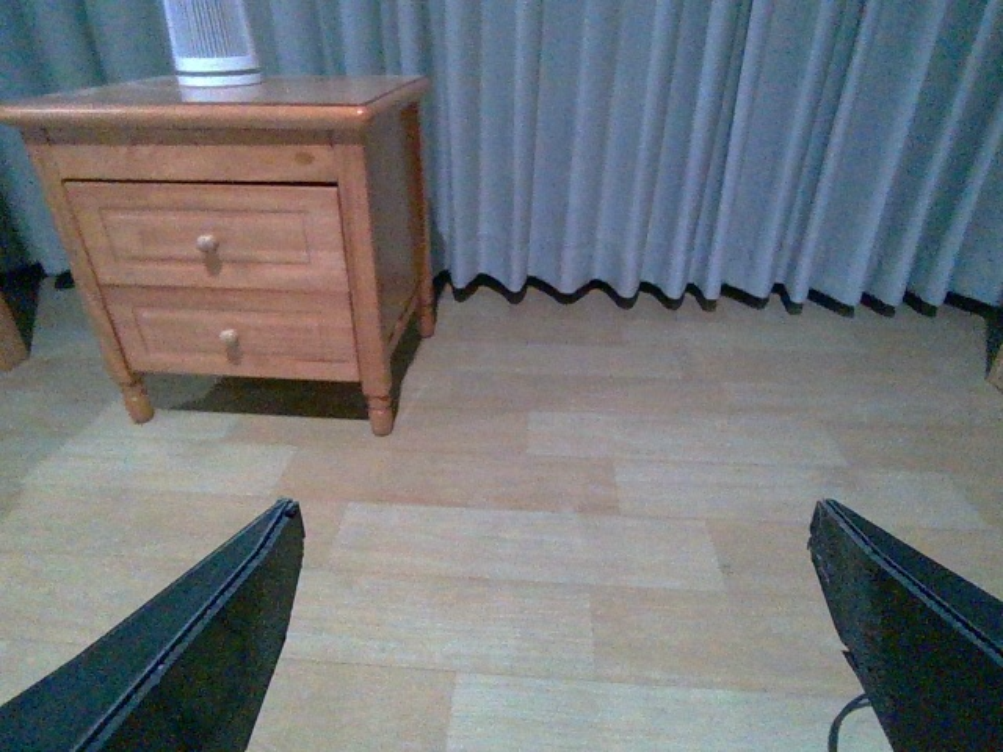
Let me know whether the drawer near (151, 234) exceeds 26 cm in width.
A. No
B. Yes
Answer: A
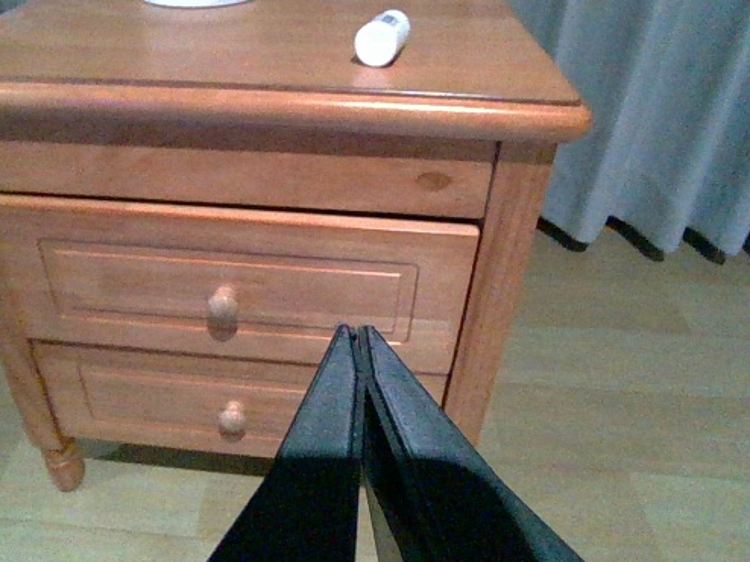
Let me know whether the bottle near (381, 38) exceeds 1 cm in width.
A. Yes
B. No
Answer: A
